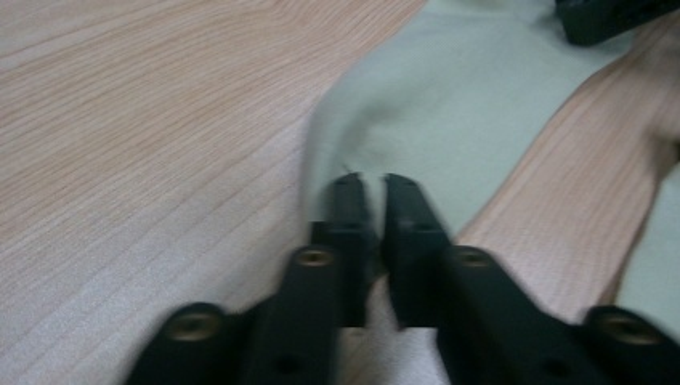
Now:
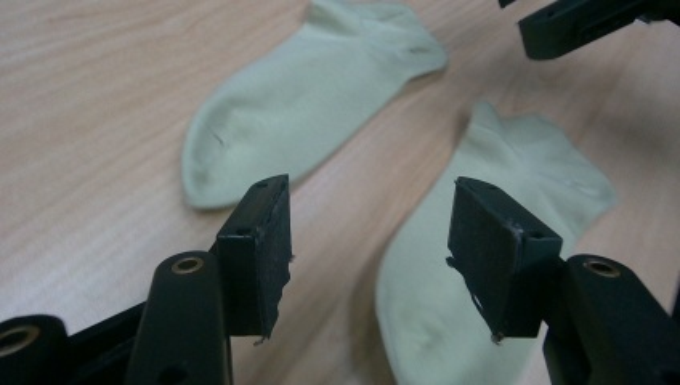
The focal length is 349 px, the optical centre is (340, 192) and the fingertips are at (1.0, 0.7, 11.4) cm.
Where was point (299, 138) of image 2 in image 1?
[451, 163]
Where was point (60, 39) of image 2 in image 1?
[114, 17]
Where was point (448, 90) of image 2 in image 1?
[633, 87]
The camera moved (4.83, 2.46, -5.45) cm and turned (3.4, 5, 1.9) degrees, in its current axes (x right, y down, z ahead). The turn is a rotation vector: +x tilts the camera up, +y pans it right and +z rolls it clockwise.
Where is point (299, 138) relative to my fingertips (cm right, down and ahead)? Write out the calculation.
Match in image 1: (451, 163)
Lens distortion: small
Corrected for the turn = (451, 163) rotated by (-3.4, -5, -1.9) degrees = (417, 181)
Shift in x = 417 − 299 = 118 px
Pixels from centre = 417 − 340 = 77 px
Depth = (focal length × move right − pixels from centre × move ahead) / shift = (349 × 4.83 − 77 × (-5.45)) / 118 = (1685.67 − (-419.65)) / 118 = 2105.32 / 118 = 17.8 cm
Right of the camera = (x − centre x) × depth / focal length = (299 − 340) × 17.8 / 349 = -2.1 cm
Down from the camera = (y − centre y) × depth / focal length = (138 − 192) × 17.8 / 349 = -2.8 cm
Offset = (right, down, depth) − fingertips = (-2.1, -2.8, 17.8) − (1.0, 0.7, 11.4) = (-3.1, -3.5, 6.4) cm
Between the fingers? no
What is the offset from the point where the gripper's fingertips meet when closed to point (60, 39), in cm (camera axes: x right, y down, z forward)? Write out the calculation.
Match in image 1: (114, 17)
Lens distortion: small, but the parallax is too slight for a reliable depth
Depth by eye ≈ 18.9 cm
Right of the camera ≈ -15.3 cm
Down from the camera ≈ -8.4 cm
Offset = (right, down, depth) − fingertips = (-15.3, -8.4, 18.9) − (1.0, 0.7, 11.4) = (-16.3, -9.1, 7.5) cm
Between the fingers? no
